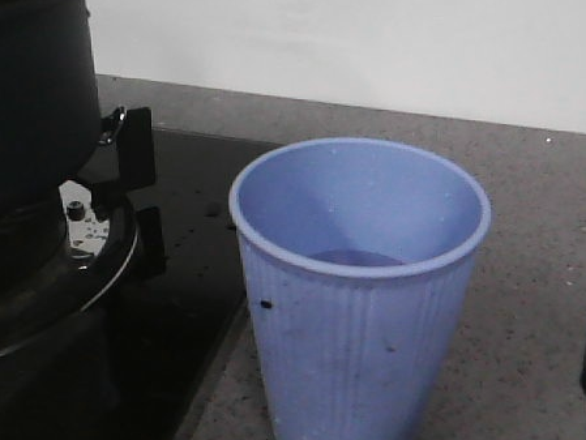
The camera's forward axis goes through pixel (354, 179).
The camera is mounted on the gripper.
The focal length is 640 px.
(1) Hey, could you tell me where the pale blue ribbed cup sits relative to the gripper camera? Give me x, y, z in millimeters, with the axes defined as x forward, y left, z up.
Solution: (252, -3, -21)
